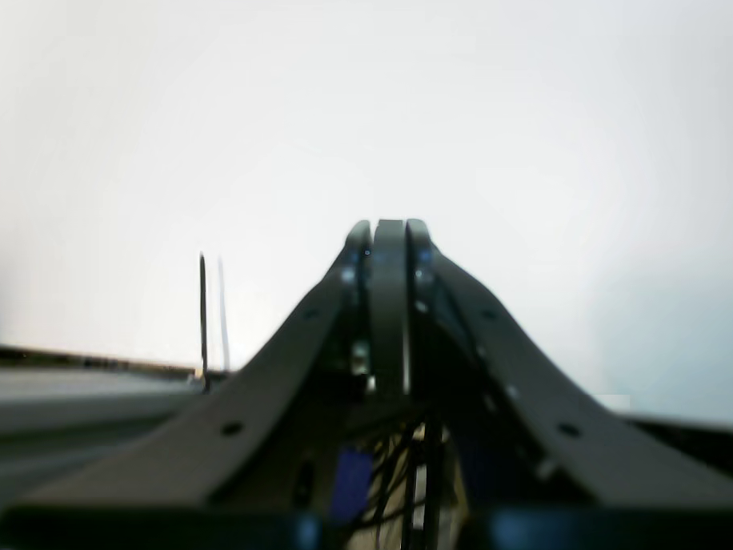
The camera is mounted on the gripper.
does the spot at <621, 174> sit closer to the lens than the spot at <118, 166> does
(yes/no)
yes
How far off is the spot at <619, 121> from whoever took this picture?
Its depth is about 16.9 centimeters.
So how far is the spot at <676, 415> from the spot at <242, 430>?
Looks like 15.7 centimeters.
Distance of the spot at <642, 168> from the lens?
Maybe 16.3 centimeters.
